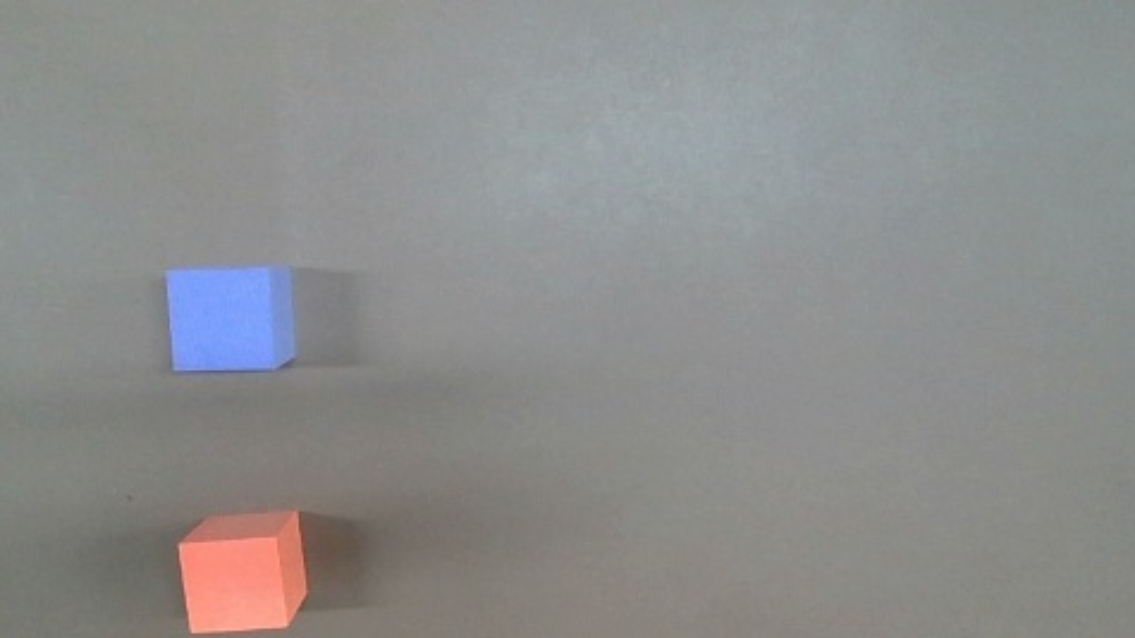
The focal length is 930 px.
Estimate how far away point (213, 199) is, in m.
0.591
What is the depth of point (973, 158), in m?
0.602
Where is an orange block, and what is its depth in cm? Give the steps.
Pixel: (240, 562)
Opposite edges: (184, 579), (305, 566)
Span in the image = √((305 − 184)² + (579 − 566)²) = 122 px
True span ≈ 7.6 cm
Distance = focal length × true span / span in the image = 930 × 7.6 / 122 = 57.9 cm
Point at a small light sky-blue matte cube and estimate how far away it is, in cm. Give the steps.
Pixel: (230, 314)
Opposite edges: (170, 320), (292, 320)
Span in the image = 292 − 170 = 122 px
True span ≈ 7.0 cm
Distance = focal length × true span / span in the image = 930 × 7.0 / 122 = 53.4 cm
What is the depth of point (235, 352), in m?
0.549
